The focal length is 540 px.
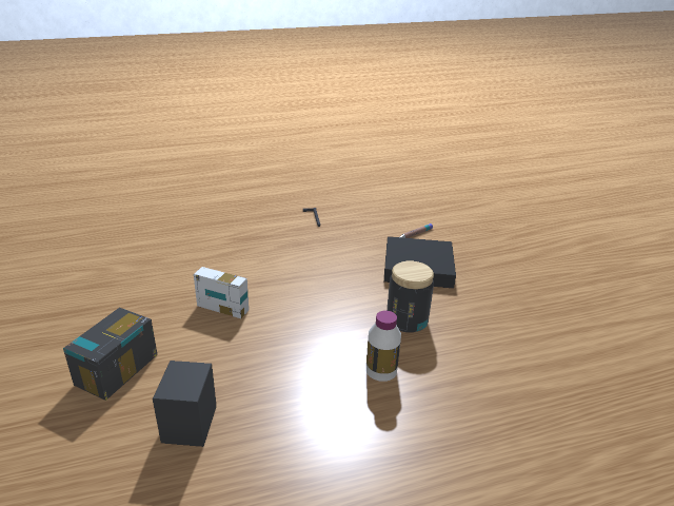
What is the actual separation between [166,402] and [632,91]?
7.990ft

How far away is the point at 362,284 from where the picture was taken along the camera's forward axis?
1053 millimetres

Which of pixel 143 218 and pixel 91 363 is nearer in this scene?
pixel 91 363

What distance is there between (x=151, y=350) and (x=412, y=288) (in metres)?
0.43

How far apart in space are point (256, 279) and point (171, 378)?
37.9 cm

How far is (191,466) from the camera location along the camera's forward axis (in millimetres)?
679

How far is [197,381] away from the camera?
27.35 inches

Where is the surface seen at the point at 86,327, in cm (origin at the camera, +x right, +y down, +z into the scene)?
(-43.1, 12.8, 90.7)

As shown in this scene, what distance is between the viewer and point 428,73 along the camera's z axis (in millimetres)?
2650

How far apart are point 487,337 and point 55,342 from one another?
0.72m

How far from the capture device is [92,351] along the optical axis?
74.7cm

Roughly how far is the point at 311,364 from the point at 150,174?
89.6 cm

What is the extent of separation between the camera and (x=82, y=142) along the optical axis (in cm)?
170.5

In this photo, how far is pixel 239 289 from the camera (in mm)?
913

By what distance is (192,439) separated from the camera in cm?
69.8

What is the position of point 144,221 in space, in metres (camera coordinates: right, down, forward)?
(-0.452, -0.073, 1.247)

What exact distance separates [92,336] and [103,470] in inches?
7.77

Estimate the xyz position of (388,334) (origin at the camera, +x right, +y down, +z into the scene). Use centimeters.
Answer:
(7.3, 11.8, 79.0)

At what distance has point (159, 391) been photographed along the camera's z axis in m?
0.68
